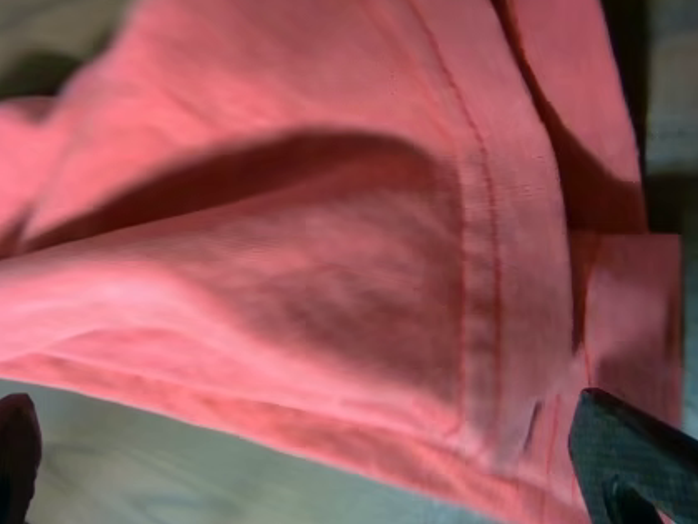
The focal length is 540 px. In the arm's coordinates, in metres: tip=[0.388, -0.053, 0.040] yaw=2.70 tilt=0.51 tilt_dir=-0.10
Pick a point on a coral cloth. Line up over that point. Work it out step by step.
Coral cloth: at (293, 242)
Going straight down, the gripper lands at: (354, 348)
Gap right in the picture ≈ -0.018 m
Gap up in the picture ≈ 0.017 m
Picture right, in the arm's axes = (cos(yaw), sin(yaw)) = (cos(2.70), sin(2.70)) = (-0.904, 0.427)
Picture up, in the arm's axes = (-sin(yaw), cos(yaw)) = (-0.427, -0.904)
Move = gap right × picture right + gap up × picture up = -0.018 × (-0.904, 0.427) + 0.017 × (-0.427, -0.904) = (0.009, -0.023) m
New position = tip + move = (0.388, -0.053) + (0.009, -0.023) = (0.397, -0.076) m
Length of the move = √(0.009² + (-0.023)²) = 0.025 m
Lined up already (within 0.02 m)? 0.025 ≥ 0.02, so no
